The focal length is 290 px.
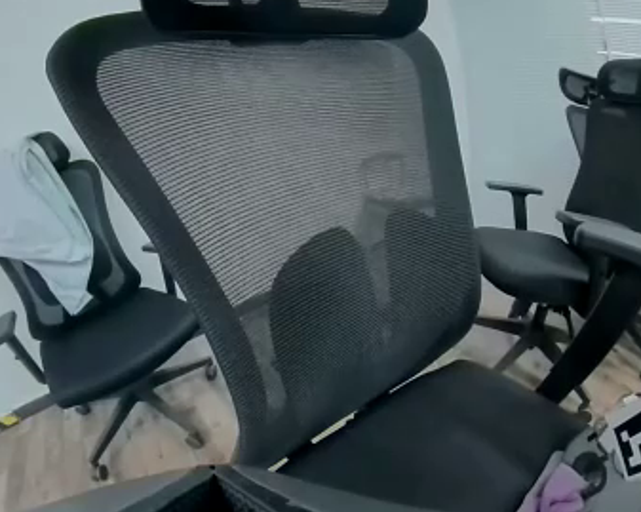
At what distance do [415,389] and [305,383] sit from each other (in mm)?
294

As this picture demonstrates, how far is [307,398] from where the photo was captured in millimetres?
301

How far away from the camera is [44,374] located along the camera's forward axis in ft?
1.63

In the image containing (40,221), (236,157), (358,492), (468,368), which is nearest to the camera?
(236,157)

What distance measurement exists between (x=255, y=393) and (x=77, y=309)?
93.1 centimetres

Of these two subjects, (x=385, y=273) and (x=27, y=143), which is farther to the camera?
(x=27, y=143)

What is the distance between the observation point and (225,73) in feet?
0.87

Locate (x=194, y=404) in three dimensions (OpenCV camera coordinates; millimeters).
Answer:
(-451, 563, 918)

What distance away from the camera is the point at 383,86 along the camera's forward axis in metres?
0.39

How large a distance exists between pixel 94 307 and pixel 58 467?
2.188 feet

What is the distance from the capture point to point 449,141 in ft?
1.52

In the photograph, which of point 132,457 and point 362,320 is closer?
point 362,320

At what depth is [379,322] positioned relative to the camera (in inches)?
14.52

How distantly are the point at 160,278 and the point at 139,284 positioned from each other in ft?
0.30

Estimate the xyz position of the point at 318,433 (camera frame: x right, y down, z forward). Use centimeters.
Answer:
(1.1, 22.3, 33.5)

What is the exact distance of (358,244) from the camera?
34.6 centimetres

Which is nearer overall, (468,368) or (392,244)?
(392,244)

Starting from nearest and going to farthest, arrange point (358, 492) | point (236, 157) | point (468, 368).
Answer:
point (236, 157), point (358, 492), point (468, 368)

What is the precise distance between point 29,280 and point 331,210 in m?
1.00

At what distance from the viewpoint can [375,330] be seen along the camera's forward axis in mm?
365

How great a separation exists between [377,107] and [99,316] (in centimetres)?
99.8

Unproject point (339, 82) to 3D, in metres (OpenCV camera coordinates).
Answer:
(0.033, -0.205, 0.348)

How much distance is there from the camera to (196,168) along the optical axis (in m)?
0.24
